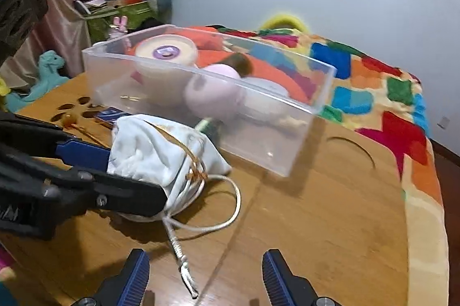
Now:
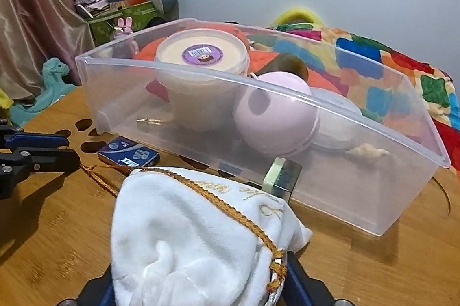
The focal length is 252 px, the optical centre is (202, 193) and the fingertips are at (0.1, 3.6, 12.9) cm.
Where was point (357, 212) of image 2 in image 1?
[273, 161]
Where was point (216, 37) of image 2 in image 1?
[178, 40]
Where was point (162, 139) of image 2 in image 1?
[139, 111]
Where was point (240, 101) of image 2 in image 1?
[188, 83]
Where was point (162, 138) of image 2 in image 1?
[138, 109]
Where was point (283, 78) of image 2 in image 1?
[222, 68]
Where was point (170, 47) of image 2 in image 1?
[146, 46]
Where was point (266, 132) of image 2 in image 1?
[202, 102]
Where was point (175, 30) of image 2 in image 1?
[156, 33]
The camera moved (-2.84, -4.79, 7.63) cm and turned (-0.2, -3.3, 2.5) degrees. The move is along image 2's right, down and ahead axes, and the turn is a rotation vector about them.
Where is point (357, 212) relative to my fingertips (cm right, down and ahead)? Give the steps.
Match in image 1: (273, 161)
Lens distortion: too large to triangulate
Depth by eye ≈ 13.5 cm
Right of the camera ≈ 9.6 cm
Down from the camera ≈ 1.2 cm
Offset = (right, down, depth) − fingertips = (9.6, 1.2, 13.5) − (0.1, 3.6, 12.9) = (9.5, -2.4, 0.6) cm
Would the fingertips close on that exact spot? no
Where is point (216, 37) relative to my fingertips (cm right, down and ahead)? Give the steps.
Match in image 1: (178, 40)
Lens distortion: too large to triangulate
Depth by eye ≈ 16.9 cm
Right of the camera ≈ 1.0 cm
Down from the camera ≈ -12.2 cm
Offset = (right, down, depth) − fingertips = (1.0, -12.2, 16.9) − (0.1, 3.6, 12.9) = (0.9, -15.8, 4.0) cm
Would the fingertips close on that exact spot? no
